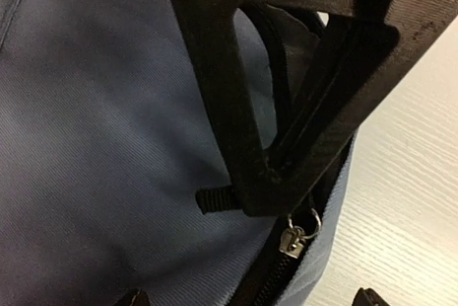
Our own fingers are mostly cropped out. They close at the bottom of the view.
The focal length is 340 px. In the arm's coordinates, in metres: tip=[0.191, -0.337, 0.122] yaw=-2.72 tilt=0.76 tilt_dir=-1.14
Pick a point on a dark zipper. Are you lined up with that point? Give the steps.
Dark zipper: pixel (269, 289)
Spot straight below the gripper: (257, 291)
Gap right in the image ≈ 0.005 m
Gap up in the image ≈ 0.001 m
Image right, in the arm's axes = (cos(yaw), sin(yaw)) = (cos(-2.72), sin(-2.72)) = (-0.912, -0.409)
Image up, in the arm's axes = (-sin(yaw), cos(yaw)) = (0.409, -0.912)
Move = gap right × image right + gap up × image up = 0.005 × (-0.912, -0.409) + 0.001 × (0.409, -0.912) = (-0.004, -0.003) m
Target = tip + move = (0.191, -0.337) + (-0.004, -0.003) = (0.187, -0.340) m
Length of the move = √((-0.004)² + (-0.003)²) = 0.005 m
Lined up (within 0.02 m)? 0.005 < 0.02, so yes
